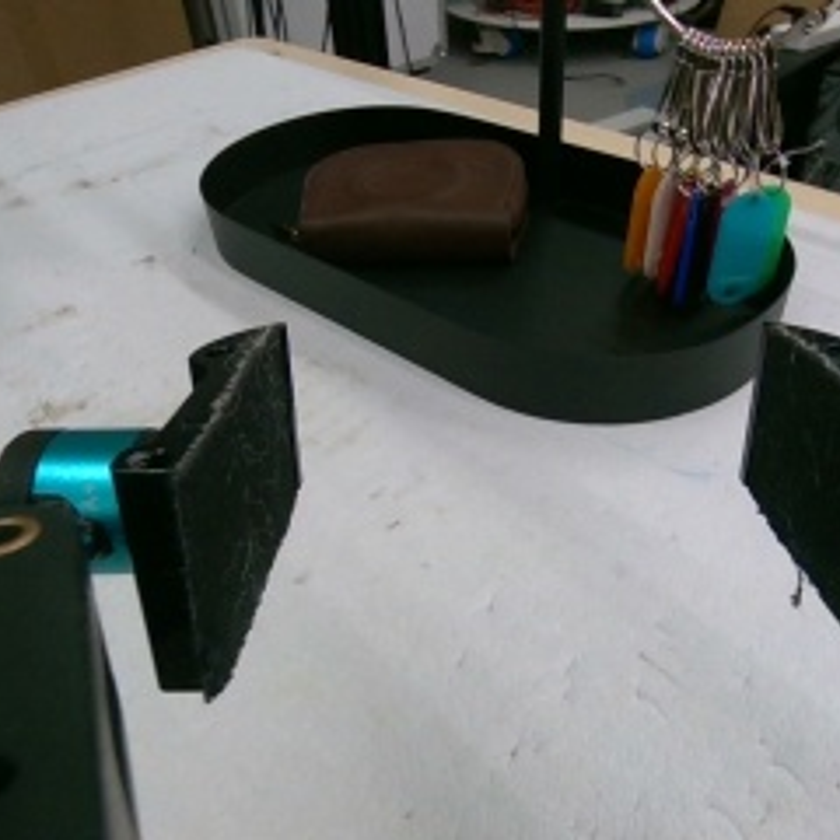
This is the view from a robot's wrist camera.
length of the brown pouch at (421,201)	105 millimeters.
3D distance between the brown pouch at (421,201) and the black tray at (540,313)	79 millimeters.
